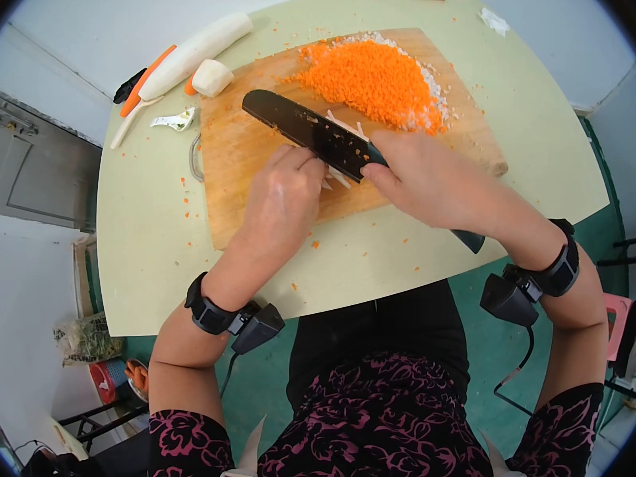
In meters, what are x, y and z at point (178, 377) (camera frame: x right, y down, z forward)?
(-0.148, 0.149, 0.198)

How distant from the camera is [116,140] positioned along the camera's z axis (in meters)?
0.335

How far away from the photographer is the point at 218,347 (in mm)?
236

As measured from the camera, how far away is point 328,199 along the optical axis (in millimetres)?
257

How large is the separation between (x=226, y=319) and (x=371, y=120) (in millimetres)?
269

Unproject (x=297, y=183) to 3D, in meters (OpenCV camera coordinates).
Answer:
(-0.015, -0.042, 0.182)

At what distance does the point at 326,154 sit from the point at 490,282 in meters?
0.197

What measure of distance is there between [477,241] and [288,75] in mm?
308

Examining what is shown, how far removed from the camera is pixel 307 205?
0.635 feet

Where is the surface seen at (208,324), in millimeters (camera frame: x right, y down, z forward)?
(-108, 85, 214)

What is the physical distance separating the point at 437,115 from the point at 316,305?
26.6 cm

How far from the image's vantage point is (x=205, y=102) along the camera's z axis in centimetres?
30.2

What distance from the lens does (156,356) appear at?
0.220 m

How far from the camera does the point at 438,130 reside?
24.5 cm

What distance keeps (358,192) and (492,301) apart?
0.555 feet

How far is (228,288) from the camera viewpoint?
0.209m

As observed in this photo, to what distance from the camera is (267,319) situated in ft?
0.765
